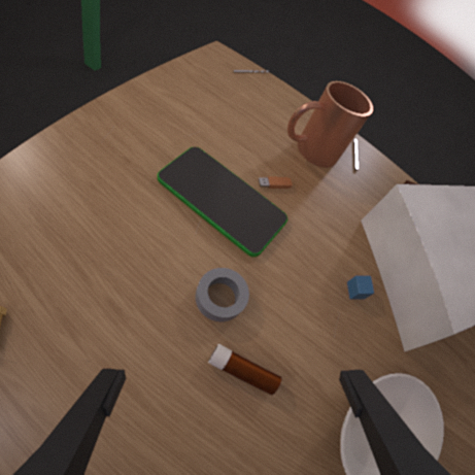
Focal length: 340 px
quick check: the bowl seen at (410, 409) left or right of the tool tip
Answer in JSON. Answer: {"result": "right"}
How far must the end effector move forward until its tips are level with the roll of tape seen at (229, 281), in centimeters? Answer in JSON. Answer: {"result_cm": 23.5}
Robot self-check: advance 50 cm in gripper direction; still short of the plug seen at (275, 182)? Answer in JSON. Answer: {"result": false}
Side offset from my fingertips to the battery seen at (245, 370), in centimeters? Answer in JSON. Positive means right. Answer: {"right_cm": 1.1}
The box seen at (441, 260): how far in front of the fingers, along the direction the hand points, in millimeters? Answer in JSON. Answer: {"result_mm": 222}
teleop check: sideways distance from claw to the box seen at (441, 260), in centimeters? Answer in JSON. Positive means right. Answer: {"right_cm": 23.1}
